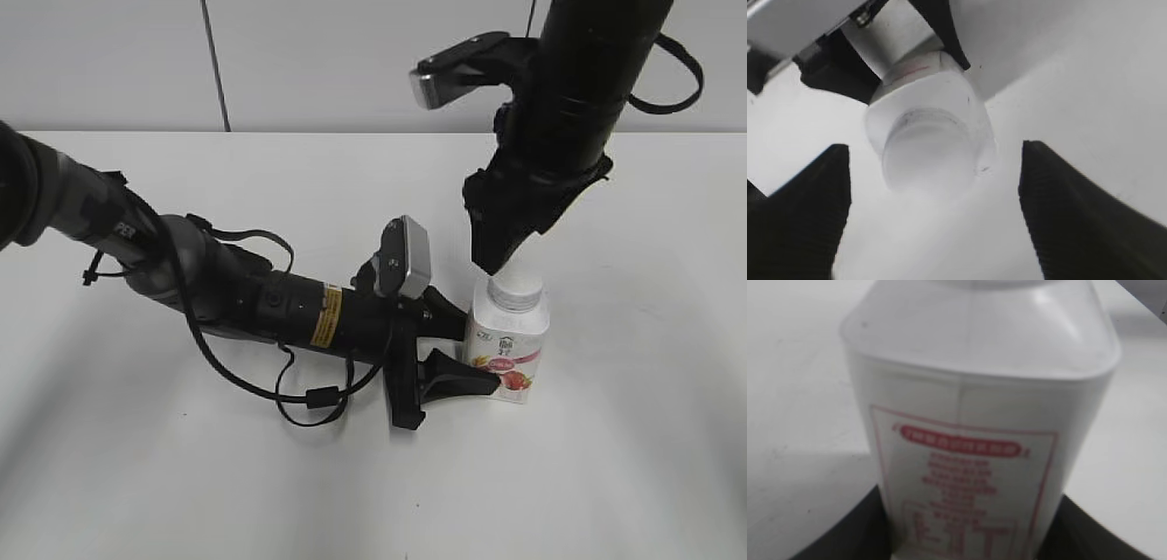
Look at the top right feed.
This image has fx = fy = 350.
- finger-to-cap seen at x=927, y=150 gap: 2.9 cm
